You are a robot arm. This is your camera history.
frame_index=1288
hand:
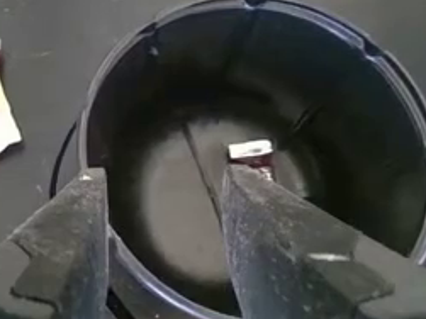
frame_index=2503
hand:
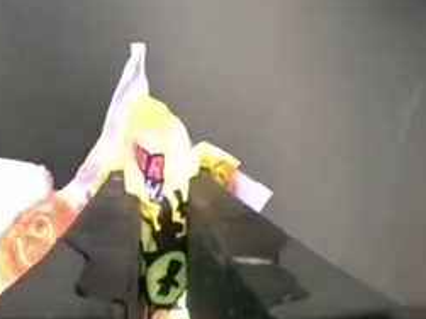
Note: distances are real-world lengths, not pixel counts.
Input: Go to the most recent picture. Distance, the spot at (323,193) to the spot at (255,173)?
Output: approx. 2.3 cm
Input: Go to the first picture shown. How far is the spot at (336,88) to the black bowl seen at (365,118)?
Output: approx. 2.5 cm
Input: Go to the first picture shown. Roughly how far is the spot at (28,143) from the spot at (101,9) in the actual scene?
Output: approx. 12.8 cm
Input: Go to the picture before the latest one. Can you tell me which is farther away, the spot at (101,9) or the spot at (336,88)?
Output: the spot at (101,9)
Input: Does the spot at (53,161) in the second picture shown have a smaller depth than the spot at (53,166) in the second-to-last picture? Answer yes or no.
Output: yes
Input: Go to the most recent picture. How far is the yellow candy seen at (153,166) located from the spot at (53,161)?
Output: approx. 7.9 cm
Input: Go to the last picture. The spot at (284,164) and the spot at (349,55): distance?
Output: approx. 4.2 cm
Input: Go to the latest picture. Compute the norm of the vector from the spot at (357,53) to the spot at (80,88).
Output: approx. 9.1 cm
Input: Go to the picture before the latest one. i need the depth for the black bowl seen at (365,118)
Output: approx. 34.6 cm
